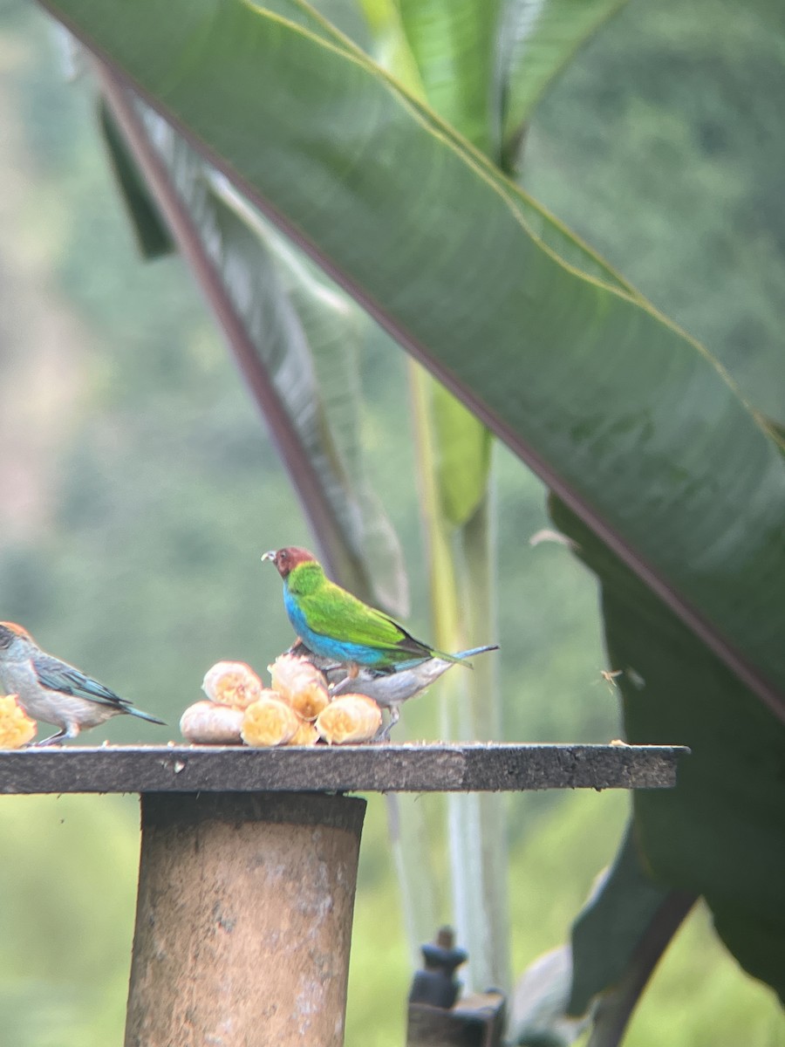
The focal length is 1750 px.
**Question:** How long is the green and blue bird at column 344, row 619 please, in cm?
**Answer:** 13.5

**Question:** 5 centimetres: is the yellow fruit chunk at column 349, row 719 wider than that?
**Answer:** no

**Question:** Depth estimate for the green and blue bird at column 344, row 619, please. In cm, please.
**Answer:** 101.4

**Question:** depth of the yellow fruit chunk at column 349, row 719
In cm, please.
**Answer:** 99.9

